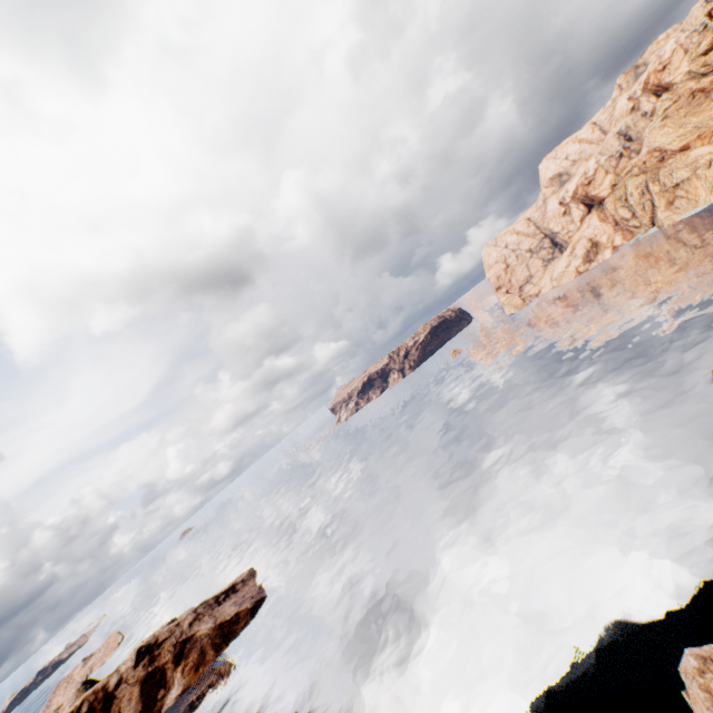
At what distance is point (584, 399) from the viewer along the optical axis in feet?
169

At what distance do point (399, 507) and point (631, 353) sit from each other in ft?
145

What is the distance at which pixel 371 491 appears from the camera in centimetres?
7875

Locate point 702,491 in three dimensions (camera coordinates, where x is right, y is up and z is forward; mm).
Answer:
(27502, -10762, 28344)

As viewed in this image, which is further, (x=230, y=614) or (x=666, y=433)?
(x=230, y=614)

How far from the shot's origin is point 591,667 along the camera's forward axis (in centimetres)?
2348

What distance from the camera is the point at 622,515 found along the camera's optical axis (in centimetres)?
3148

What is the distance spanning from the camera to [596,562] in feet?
96.5

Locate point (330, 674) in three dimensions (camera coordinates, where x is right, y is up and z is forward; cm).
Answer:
(-290, -3519, 3944)

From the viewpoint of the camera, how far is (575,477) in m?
39.4

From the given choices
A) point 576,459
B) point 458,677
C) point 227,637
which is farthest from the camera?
point 227,637

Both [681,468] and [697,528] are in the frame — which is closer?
[697,528]

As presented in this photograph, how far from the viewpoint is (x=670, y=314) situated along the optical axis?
5538 centimetres

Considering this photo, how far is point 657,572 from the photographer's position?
25.6 m

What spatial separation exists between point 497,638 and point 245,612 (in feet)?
177

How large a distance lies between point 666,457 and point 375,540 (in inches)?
1633

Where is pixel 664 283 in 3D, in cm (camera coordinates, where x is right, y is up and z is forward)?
(5746, 1361, 6650)

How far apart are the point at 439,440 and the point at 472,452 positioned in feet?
52.1

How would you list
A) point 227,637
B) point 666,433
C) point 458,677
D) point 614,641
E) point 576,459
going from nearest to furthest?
point 614,641
point 458,677
point 666,433
point 576,459
point 227,637

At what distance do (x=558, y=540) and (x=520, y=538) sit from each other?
169 inches

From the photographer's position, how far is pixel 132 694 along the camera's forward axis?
59375 mm

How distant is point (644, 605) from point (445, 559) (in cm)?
2155

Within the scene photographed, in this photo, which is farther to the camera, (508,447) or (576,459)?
(508,447)
